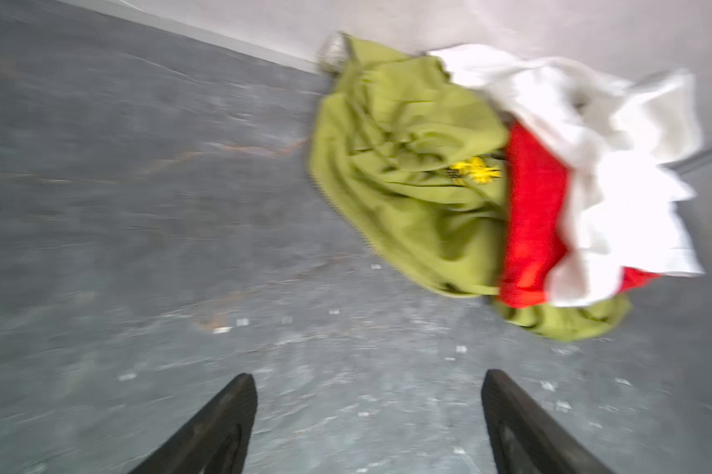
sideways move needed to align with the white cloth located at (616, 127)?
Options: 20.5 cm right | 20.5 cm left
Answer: 20.5 cm right
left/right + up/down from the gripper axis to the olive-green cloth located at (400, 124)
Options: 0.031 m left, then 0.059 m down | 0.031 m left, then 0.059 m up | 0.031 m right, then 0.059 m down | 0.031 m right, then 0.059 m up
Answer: 0.031 m right, then 0.059 m up
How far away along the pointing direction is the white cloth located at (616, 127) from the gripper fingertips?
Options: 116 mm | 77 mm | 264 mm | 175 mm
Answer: 175 mm
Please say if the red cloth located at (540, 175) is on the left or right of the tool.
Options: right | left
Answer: right
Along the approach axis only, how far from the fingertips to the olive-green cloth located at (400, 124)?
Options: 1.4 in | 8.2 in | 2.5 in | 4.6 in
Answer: 8.2 in
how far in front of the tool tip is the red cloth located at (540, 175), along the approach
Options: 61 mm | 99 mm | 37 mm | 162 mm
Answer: 162 mm
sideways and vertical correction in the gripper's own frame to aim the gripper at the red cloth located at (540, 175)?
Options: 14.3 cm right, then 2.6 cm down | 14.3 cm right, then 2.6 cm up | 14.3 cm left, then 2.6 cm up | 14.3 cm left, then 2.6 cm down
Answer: 14.3 cm right, then 2.6 cm up
